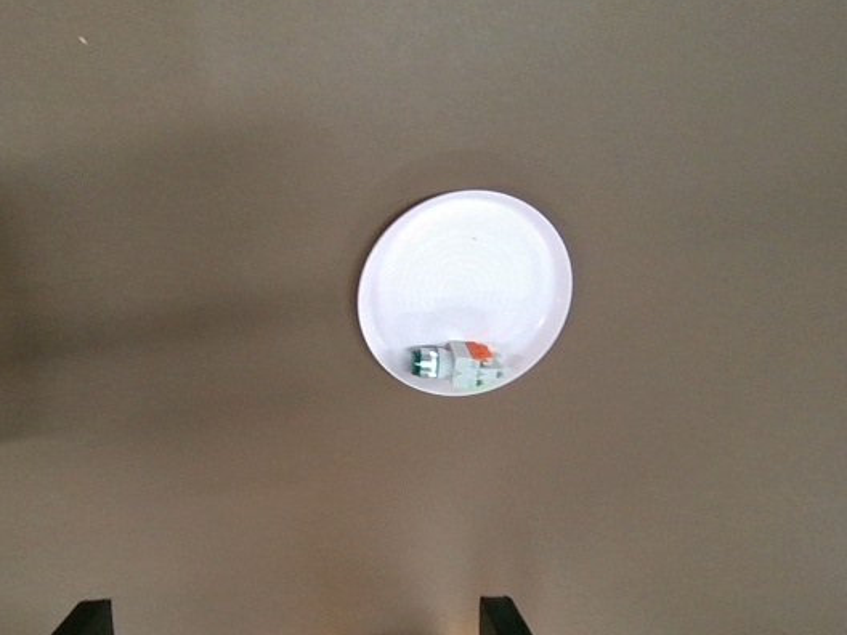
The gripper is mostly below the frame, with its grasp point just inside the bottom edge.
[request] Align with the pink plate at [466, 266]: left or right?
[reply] Easy: right.
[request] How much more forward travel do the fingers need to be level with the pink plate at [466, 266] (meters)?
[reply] Approximately 0.386 m.
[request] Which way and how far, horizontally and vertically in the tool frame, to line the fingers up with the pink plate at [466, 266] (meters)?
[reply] Shift 0.126 m right and 0.114 m up.
